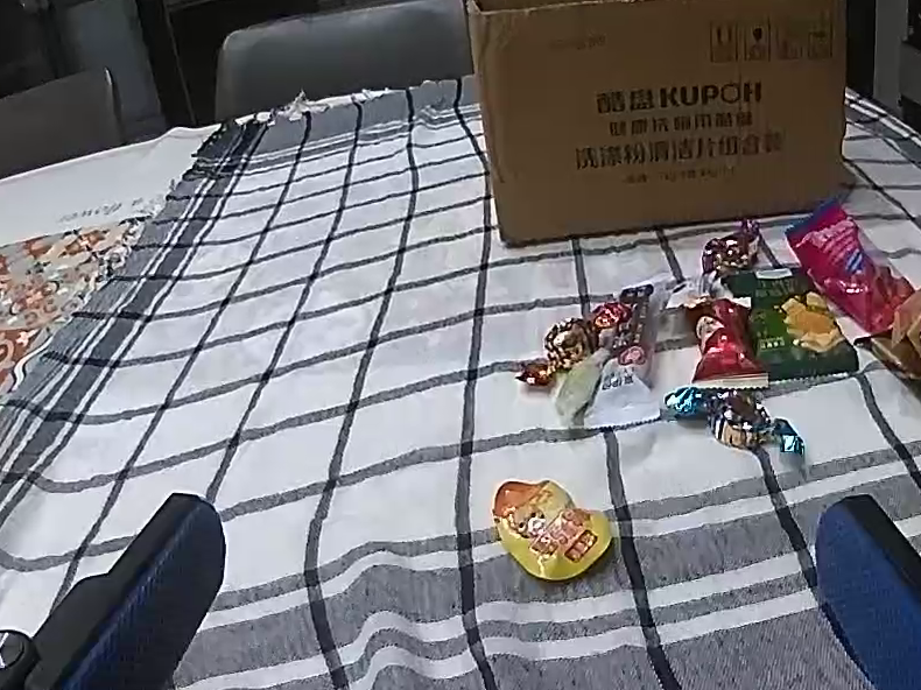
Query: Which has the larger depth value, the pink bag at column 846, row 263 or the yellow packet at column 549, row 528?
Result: The pink bag
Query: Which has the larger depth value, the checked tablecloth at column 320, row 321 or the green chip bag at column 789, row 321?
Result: The checked tablecloth
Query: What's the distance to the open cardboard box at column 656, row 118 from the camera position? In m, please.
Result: About 0.418 meters
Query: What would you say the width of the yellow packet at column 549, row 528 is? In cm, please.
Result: About 3.2 centimeters
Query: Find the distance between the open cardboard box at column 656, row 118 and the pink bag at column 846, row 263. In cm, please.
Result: About 14.4 centimeters
